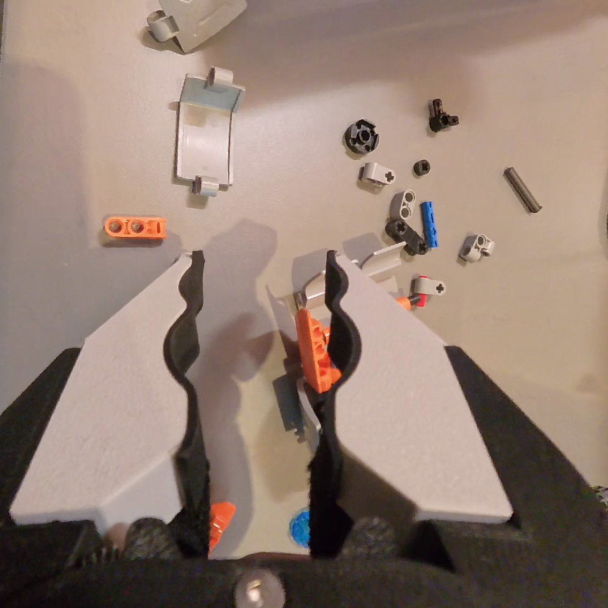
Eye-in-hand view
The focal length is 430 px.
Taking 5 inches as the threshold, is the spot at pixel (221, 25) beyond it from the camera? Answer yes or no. Yes.
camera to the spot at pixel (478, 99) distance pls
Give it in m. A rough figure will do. 0.24 metres.
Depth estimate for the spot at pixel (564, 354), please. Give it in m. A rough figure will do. 0.28 metres.
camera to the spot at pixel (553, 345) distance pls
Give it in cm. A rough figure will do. 28 centimetres.
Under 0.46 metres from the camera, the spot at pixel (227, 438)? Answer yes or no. Yes.
